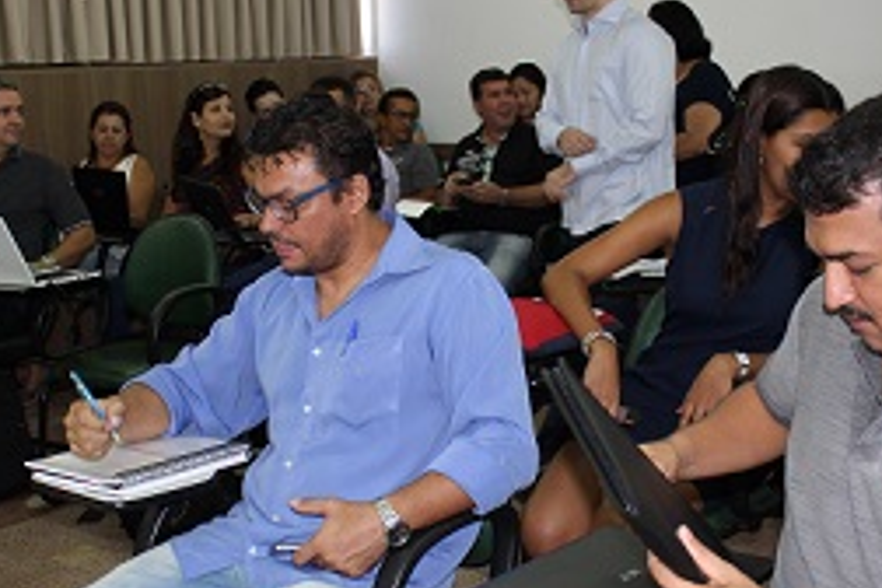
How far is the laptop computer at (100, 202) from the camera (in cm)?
603.1
